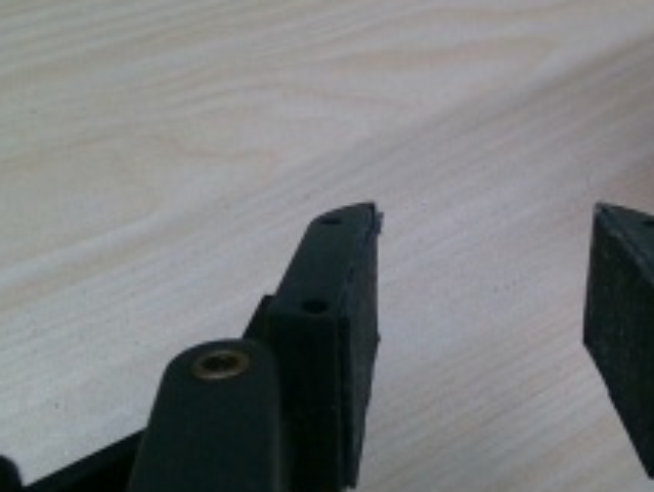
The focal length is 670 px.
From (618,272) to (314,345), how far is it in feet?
0.15

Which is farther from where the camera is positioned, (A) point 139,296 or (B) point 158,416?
(A) point 139,296

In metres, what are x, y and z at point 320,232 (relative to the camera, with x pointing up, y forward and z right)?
(0.002, 0.103, -0.001)

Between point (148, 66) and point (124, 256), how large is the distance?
0.06 metres

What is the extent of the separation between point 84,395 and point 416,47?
130 mm

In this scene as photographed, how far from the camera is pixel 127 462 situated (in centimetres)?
7.4

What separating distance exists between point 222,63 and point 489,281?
99 millimetres

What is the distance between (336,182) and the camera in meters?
0.17

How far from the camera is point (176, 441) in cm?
6.6

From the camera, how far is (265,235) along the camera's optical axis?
168mm

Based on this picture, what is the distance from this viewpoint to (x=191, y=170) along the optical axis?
17.9cm

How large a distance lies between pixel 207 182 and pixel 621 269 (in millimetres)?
113

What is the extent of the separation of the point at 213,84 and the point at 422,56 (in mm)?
61

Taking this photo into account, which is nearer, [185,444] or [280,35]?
[185,444]

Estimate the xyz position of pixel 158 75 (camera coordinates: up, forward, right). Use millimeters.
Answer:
(47, 196, -46)

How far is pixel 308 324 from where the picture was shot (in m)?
0.08

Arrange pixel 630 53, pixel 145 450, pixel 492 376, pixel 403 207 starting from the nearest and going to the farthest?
pixel 145 450 → pixel 492 376 → pixel 403 207 → pixel 630 53

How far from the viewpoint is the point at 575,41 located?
0.20 m

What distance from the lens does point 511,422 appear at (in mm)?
141

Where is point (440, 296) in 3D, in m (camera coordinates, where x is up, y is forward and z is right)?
(-0.012, 0.157, 0.027)

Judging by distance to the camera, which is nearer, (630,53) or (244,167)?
(244,167)

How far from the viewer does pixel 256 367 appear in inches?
2.99

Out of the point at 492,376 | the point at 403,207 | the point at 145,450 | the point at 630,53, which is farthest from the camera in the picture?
the point at 630,53
